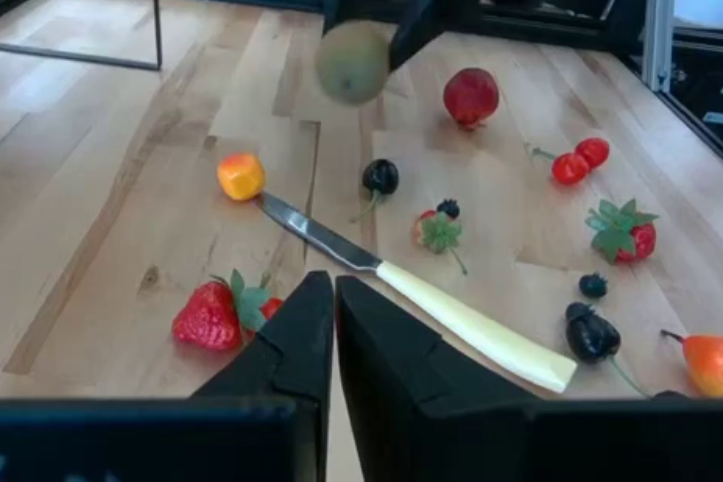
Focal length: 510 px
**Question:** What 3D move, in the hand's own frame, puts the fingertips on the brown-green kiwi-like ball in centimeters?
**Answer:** right 2.9 / up 3.3 / forward 23.8

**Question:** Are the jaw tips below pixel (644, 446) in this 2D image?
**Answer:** no

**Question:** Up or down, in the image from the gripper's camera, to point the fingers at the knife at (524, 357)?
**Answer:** down

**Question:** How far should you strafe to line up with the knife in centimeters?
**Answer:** right 10.5

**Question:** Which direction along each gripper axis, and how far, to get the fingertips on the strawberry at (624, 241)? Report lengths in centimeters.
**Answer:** right 20.1 / down 7.3 / forward 19.4

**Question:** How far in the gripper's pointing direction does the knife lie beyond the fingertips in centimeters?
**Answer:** 11.0

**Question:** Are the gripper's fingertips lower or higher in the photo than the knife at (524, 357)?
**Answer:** higher

